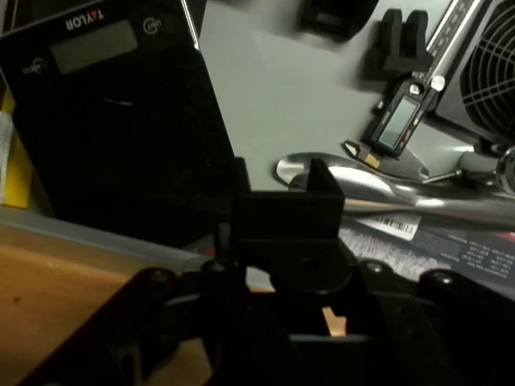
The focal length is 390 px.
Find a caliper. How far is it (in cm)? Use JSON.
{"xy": [399, 120], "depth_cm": 30.9}
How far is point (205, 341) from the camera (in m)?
0.121
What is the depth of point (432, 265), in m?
0.305
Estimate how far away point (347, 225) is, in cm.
30.6
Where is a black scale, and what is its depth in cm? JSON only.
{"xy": [115, 134], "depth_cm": 30.4}
